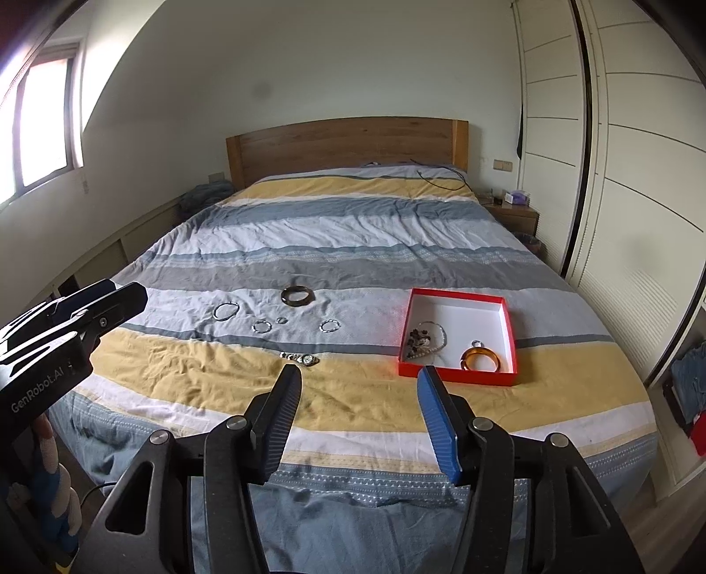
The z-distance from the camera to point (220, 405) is 38.3cm.
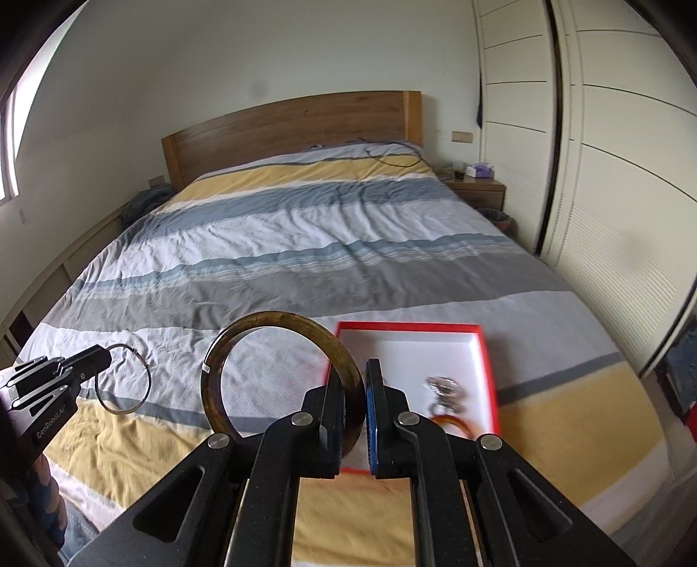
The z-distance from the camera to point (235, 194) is 119.6cm.
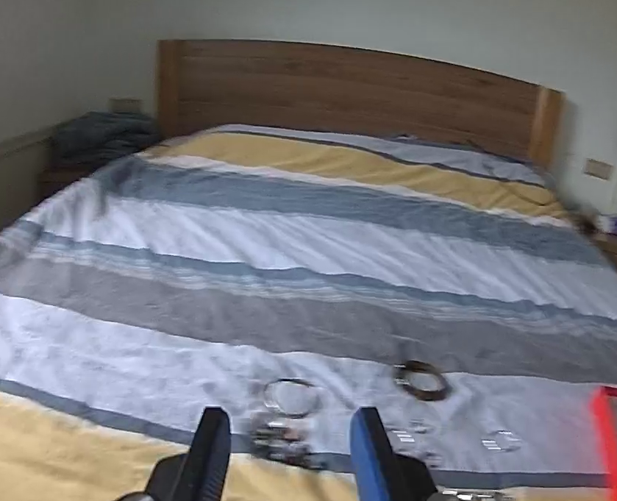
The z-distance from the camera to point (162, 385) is 51.7cm.
